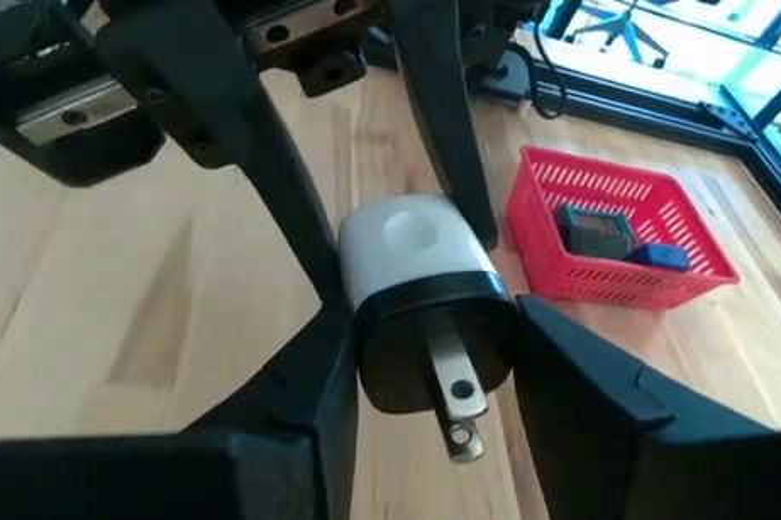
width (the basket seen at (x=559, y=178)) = 16 centimeters
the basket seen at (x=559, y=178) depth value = 45 centimeters
